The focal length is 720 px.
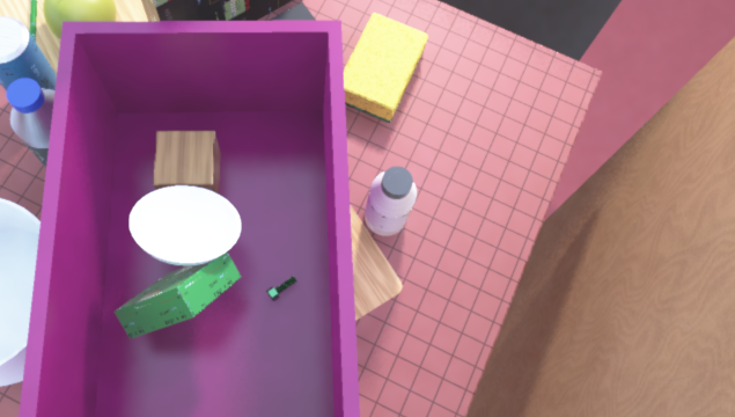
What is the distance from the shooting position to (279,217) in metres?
0.789

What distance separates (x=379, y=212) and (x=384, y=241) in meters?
0.068

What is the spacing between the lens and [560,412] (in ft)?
2.499

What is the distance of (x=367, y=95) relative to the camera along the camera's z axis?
80.8cm

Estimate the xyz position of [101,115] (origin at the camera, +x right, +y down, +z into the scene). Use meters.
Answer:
(-0.277, -0.097, 0.740)

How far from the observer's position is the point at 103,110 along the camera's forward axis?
0.749 meters

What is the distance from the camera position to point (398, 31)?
83.8 cm

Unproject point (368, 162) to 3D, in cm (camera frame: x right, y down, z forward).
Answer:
(0.1, -5.2, 82.2)

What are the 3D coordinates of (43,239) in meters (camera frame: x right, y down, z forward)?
(-0.269, 0.025, 0.590)

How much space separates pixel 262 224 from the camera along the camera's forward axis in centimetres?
78.4

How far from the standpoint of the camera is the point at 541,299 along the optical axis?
3.575 ft

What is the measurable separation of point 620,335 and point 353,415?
0.924 feet

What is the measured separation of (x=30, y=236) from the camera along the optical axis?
757 mm

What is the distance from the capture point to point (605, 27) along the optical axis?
1890 millimetres

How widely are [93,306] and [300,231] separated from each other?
0.736ft
